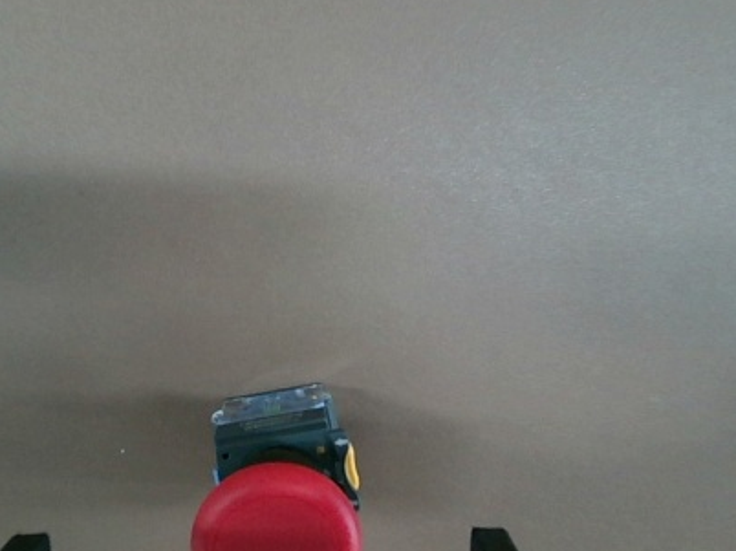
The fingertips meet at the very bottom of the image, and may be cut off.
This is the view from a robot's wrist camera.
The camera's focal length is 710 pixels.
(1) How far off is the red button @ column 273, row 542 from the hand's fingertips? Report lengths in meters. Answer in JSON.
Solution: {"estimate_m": 0.008}
